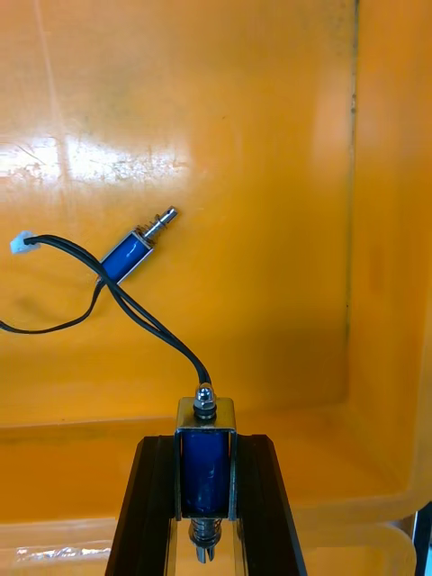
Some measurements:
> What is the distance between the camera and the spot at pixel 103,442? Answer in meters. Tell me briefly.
Roughly 0.212 m from the viewpoint.
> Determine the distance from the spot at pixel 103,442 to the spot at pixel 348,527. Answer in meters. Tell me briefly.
roughly 0.139 m
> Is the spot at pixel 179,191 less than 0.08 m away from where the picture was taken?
no
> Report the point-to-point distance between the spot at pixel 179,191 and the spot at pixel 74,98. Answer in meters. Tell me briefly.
0.069 m
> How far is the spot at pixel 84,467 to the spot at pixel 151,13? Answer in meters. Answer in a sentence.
My estimate is 0.237 m.
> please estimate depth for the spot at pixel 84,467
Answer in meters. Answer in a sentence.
It's roughly 0.195 m from the lens.
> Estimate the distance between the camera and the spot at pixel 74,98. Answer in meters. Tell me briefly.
0.175 m, roughly.
